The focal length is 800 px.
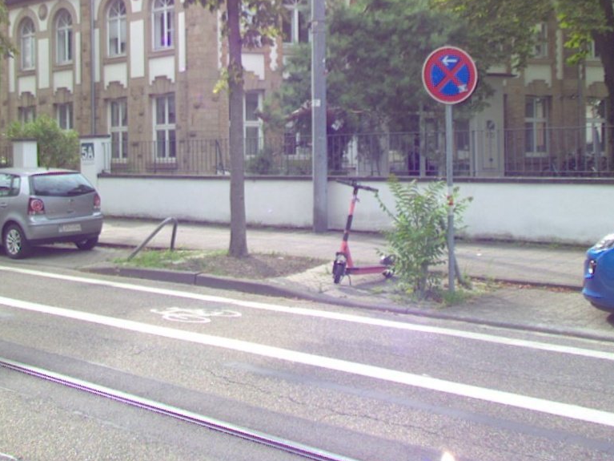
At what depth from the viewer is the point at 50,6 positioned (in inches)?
1154

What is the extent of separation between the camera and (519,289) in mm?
9379

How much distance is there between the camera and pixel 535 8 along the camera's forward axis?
20104 millimetres

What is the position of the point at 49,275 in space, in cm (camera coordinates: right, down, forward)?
(-364, 62, 1109)

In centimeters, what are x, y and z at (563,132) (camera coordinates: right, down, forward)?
(964, -364, 3120)

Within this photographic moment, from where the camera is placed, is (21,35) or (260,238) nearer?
(260,238)

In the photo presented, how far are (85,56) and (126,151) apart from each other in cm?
388

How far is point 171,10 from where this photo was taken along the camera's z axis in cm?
2567

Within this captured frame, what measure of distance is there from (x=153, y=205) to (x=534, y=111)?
1829cm

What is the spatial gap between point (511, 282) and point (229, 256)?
364cm

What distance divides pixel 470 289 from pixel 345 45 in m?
11.8

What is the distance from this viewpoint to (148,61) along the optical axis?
26.2m

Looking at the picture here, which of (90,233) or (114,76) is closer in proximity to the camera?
(90,233)

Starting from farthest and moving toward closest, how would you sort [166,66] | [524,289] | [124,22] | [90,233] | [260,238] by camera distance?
1. [124,22]
2. [166,66]
3. [260,238]
4. [90,233]
5. [524,289]

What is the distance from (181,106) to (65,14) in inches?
298

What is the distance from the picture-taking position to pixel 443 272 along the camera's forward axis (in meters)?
10.3

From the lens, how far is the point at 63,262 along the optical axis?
12384mm

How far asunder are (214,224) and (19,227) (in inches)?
189

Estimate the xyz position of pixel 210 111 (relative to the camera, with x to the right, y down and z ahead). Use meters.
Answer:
(-3.09, -3.67, 24.95)

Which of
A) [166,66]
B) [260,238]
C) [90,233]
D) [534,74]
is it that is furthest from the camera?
[534,74]

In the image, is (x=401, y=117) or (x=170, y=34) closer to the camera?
(x=401, y=117)

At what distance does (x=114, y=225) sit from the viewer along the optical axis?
57.0 ft

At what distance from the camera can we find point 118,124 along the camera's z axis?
90.4 feet
